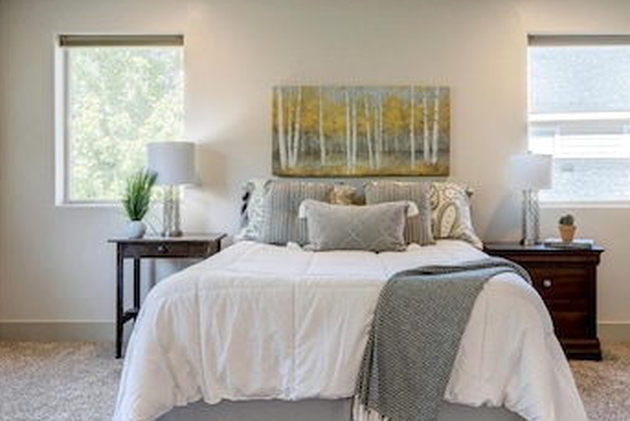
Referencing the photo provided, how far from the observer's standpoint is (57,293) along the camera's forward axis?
421cm

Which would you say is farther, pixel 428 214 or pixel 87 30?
pixel 87 30

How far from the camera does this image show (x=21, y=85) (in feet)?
13.6

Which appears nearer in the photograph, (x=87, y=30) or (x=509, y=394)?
(x=509, y=394)

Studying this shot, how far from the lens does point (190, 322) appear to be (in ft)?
7.01

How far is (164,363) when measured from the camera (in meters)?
2.11

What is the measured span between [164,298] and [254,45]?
240 centimetres

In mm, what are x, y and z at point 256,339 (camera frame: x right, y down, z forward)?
(-204, 453, 2118)

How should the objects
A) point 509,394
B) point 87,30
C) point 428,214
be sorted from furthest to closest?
point 87,30
point 428,214
point 509,394

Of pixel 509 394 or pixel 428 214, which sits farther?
pixel 428 214

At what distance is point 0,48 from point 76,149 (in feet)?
2.80

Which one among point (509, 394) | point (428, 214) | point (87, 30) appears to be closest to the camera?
point (509, 394)

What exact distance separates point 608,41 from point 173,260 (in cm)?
339

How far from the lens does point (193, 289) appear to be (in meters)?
2.17

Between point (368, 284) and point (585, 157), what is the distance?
2641mm

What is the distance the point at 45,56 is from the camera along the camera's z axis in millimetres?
4140

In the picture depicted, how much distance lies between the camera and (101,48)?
13.8ft

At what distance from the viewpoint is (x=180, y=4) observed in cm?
407

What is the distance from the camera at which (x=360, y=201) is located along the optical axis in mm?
3697

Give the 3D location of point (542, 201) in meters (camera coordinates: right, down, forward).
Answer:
(1.62, -0.07, 4.04)

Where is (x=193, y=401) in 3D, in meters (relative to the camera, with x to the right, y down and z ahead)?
(-0.43, 0.68, 2.15)

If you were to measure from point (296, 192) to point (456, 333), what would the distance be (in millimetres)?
1766

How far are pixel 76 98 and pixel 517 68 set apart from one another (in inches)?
124
